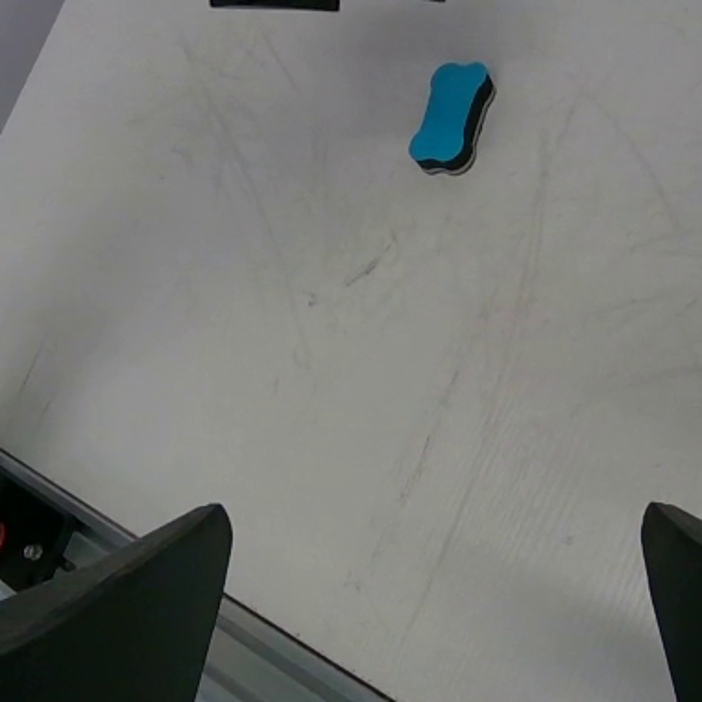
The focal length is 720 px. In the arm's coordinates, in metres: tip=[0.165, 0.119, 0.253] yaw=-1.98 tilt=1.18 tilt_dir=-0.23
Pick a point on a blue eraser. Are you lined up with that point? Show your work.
Blue eraser: pixel (444, 148)
Spot straight below the gripper: (636, 585)
Gap right in the image ≈ -0.096 m
Gap up in the image ≈ 0.274 m
Image right, in the arm's axes = (cos(yaw), sin(yaw)) = (cos(-1.98), sin(-1.98)) = (-0.398, -0.917)
Image up, in the arm's axes = (-sin(yaw), cos(yaw)) = (0.917, -0.398)
Move = gap right × image right + gap up × image up = -0.096 × (-0.398, -0.917) + 0.274 × (0.917, -0.398) = (0.289, -0.021) m
New position = tip + move = (0.165, 0.119) + (0.289, -0.021) = (0.454, 0.098) m
Length of the move = √(0.289² + (-0.021)²) = 0.290 m
Lined up (within 0.02 m)? 0.290 ≥ 0.02, so no
